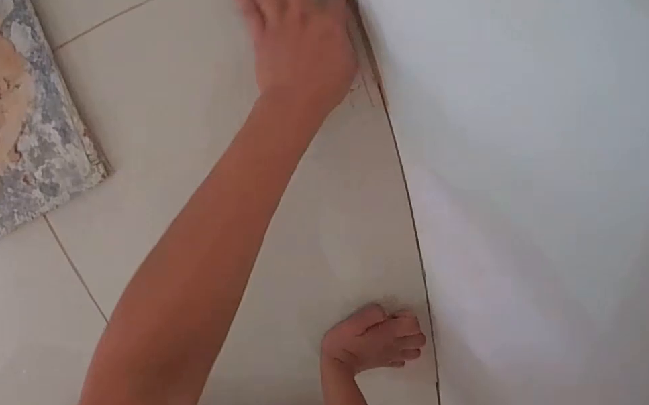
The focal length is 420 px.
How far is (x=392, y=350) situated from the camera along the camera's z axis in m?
0.488

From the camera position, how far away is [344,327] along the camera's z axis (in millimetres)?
486

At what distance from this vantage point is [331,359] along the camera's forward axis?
47.8 centimetres

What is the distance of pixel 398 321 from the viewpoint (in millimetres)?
488

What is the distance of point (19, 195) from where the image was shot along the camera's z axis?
357 millimetres

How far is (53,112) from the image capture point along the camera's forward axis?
0.343 meters

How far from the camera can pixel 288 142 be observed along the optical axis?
31.6 cm

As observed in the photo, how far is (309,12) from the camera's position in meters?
0.330

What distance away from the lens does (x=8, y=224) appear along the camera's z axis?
0.362 metres
